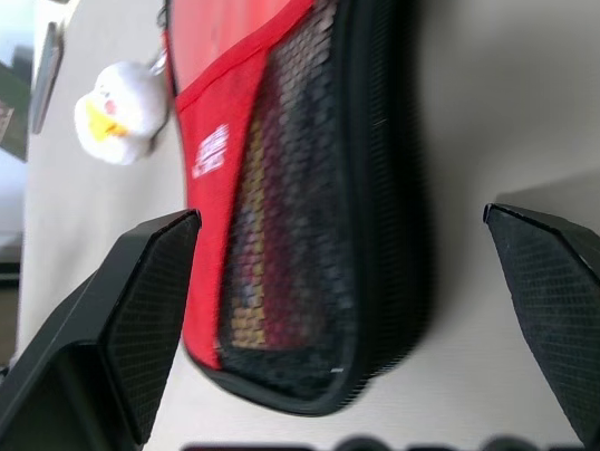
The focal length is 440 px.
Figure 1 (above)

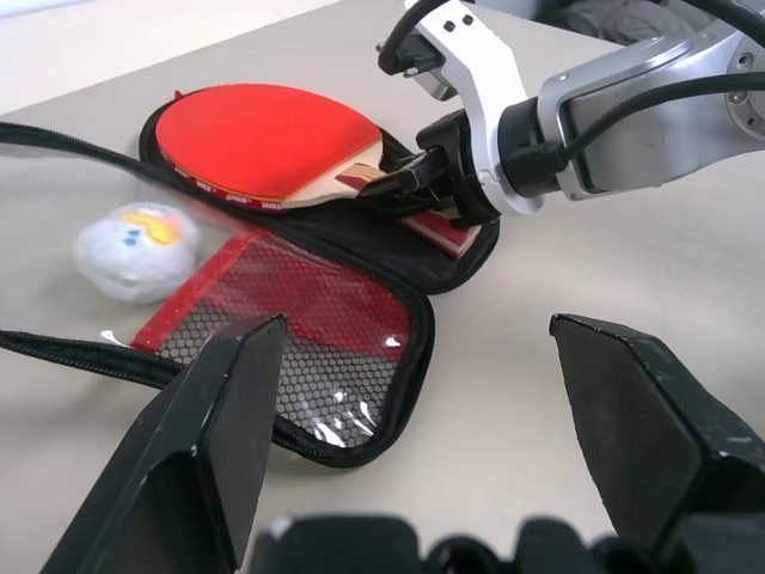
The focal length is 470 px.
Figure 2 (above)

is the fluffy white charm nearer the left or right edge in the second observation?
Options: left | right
left
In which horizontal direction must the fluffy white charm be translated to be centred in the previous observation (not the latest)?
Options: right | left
right
